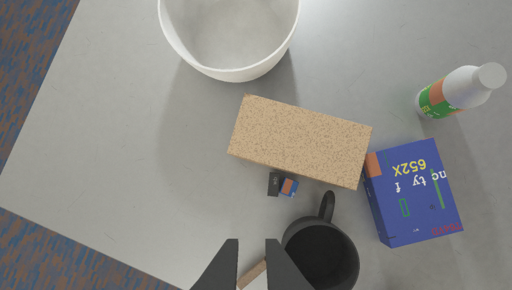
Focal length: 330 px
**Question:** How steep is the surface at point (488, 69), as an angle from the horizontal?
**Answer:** Around 0 deg.

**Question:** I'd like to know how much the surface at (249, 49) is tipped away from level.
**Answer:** Around 0 deg.

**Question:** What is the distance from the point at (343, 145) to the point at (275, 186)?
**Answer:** Around 10.9 cm.

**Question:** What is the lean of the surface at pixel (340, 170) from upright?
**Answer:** Around 90 deg.

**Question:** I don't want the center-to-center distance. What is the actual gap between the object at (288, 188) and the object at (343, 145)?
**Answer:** Around 0.8 cm.

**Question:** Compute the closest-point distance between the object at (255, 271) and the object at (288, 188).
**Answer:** Around 9.9 cm.

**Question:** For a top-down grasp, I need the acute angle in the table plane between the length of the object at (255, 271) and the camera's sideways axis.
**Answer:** Around 40 deg.

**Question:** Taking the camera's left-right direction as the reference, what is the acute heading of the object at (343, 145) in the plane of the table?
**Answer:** Around 16 deg.

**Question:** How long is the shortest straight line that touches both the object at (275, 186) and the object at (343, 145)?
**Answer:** Around 0.5 cm.

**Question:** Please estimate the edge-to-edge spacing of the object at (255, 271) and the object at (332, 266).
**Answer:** Around 2.0 cm.

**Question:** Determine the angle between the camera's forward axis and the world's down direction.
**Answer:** Around 7 deg.

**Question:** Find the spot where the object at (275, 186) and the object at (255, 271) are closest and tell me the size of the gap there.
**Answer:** Around 9.3 cm.

